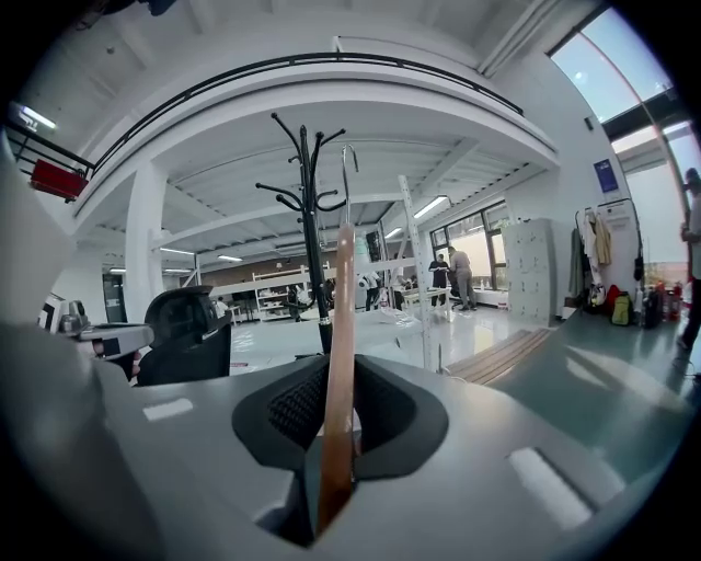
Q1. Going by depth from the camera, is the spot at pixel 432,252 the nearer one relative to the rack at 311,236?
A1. no

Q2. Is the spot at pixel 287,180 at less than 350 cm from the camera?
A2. yes

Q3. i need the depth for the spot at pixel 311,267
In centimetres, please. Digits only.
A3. 53.7

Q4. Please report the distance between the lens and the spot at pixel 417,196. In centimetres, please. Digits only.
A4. 297.4

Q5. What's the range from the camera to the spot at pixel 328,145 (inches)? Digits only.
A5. 63.0

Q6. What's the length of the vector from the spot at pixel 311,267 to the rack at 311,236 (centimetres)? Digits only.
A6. 10.6

